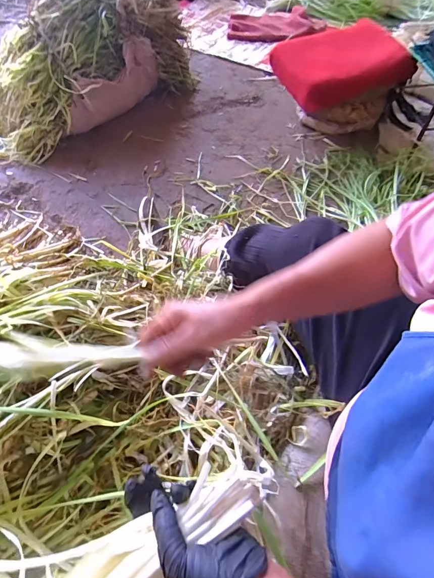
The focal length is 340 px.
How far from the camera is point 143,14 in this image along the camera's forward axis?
1.188 m

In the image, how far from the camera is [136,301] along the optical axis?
0.651 metres

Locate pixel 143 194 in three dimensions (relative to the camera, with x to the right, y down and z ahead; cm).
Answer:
(-23.7, -29.7, 107.1)

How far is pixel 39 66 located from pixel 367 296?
4.038 feet

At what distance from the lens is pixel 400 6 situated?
1.843 meters

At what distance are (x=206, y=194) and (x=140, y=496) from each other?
90.7 centimetres

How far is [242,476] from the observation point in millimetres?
442

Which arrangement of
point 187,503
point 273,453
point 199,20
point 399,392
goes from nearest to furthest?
point 399,392 < point 187,503 < point 273,453 < point 199,20

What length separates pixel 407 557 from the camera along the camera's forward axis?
0.194 meters

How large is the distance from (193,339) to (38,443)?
334 mm

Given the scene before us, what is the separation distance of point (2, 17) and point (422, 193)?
2.432m

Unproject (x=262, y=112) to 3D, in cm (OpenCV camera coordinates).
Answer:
(16.8, -68.7, 136.8)

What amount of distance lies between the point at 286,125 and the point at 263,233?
834 millimetres

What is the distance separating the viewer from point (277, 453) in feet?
1.709

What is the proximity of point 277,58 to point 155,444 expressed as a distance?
1.241m

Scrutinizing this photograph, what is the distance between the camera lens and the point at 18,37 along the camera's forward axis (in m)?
1.099

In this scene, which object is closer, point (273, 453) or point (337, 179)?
point (273, 453)

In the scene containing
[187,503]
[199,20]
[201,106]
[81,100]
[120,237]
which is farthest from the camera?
[199,20]

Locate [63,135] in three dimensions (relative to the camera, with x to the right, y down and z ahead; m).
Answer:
(-0.542, -0.538, 1.172)

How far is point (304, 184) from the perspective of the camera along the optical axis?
3.654ft

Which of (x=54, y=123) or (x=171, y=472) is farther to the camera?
(x=54, y=123)

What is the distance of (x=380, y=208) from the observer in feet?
3.384

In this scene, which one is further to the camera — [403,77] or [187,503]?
[403,77]
